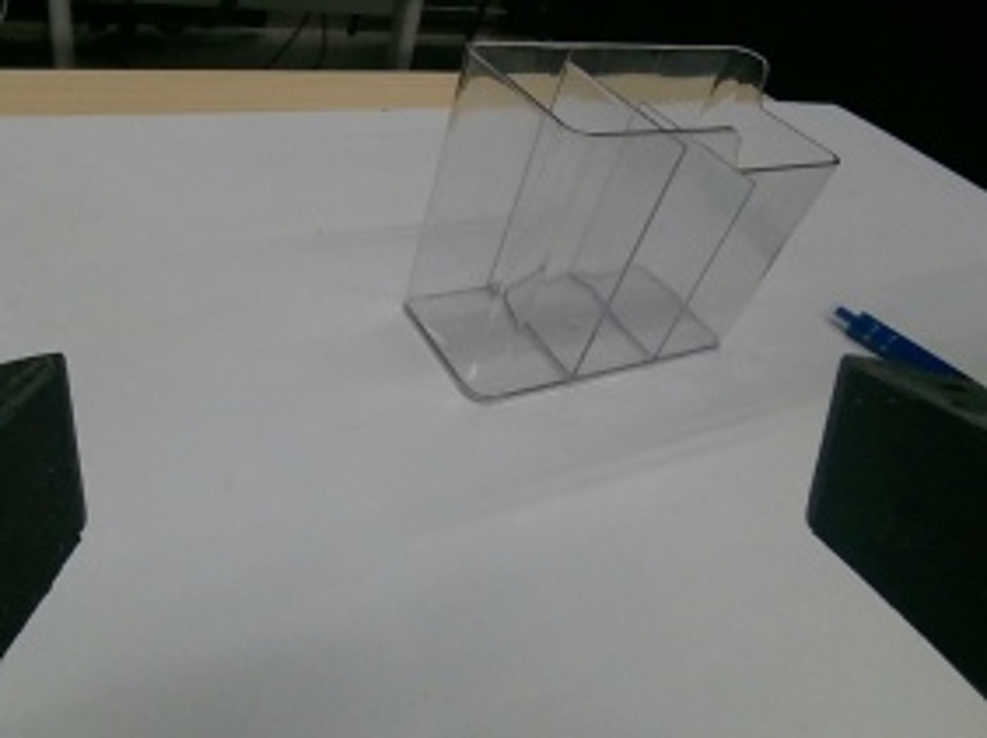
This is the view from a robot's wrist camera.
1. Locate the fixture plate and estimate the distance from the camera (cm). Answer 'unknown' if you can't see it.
unknown
